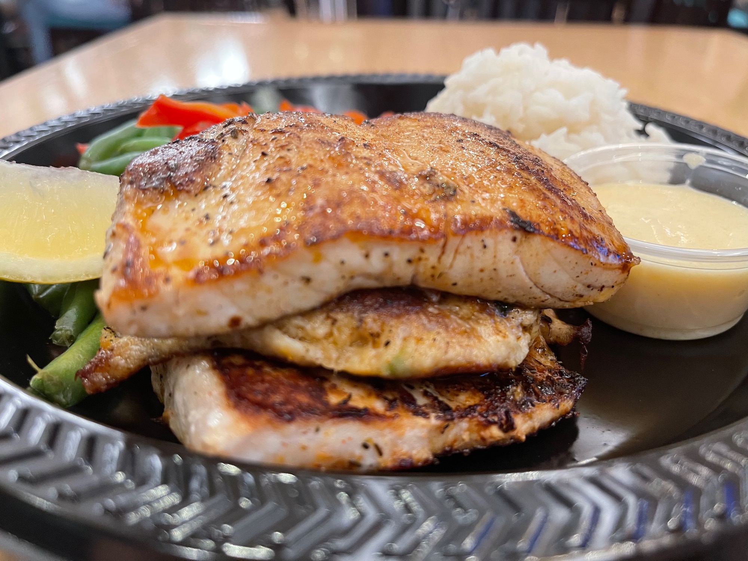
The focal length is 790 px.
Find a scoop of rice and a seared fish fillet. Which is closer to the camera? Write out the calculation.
Scoop of rice: pixel (540, 101), depth ~ 30.5 cm
Seared fish fillet: pixel (347, 221), depth ~ 16.8 cm
Compare the depths: 16.8 < 30.5
Answer: seared fish fillet
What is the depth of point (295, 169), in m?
0.18
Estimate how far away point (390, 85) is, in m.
0.38
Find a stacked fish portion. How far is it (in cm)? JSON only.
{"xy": [353, 288], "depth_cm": 17.9}
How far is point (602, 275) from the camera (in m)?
0.19
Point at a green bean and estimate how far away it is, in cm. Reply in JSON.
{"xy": [68, 368], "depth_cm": 19.4}
